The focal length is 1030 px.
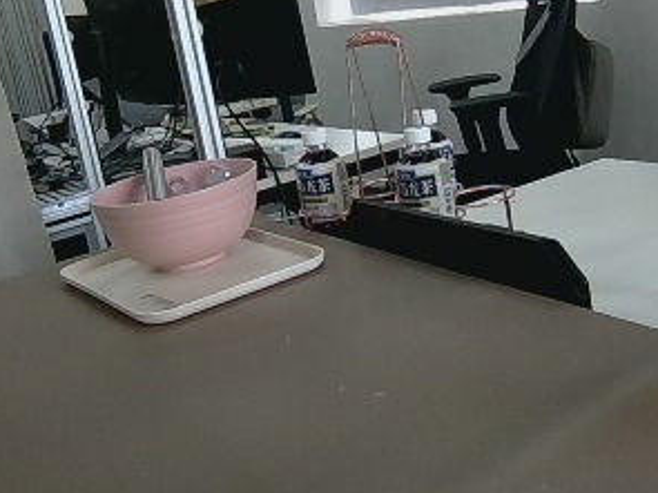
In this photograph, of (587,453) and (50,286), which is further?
(50,286)

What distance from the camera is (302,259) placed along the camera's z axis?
114.1 centimetres

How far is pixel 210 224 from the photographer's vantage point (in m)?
1.15

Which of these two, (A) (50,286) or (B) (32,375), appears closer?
(B) (32,375)

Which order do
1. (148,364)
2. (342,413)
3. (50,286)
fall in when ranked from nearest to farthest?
(342,413) → (148,364) → (50,286)

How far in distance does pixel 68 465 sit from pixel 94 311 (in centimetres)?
37.3

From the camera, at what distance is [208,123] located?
55.88 inches

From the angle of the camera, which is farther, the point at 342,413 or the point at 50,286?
the point at 50,286

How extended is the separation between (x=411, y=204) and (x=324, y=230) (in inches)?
5.79

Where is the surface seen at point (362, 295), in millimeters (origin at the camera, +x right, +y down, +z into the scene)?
(32, 47, 992)

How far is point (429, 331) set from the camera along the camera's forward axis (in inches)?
34.21

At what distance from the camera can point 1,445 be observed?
811mm

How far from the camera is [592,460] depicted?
615 mm

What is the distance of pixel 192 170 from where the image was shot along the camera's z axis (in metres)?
1.29

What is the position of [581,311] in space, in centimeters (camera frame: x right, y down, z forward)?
(20.7, 5.3, 84.8)

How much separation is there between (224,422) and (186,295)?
336mm

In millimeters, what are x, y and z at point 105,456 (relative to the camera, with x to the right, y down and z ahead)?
(-161, 151, 756)

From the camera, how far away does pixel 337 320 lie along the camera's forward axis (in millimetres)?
937

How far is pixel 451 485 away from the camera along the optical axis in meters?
0.62

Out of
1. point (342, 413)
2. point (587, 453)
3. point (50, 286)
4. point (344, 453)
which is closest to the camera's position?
point (587, 453)

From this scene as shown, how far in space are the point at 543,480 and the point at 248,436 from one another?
228 millimetres

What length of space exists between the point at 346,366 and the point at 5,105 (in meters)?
1.29

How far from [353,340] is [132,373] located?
196mm
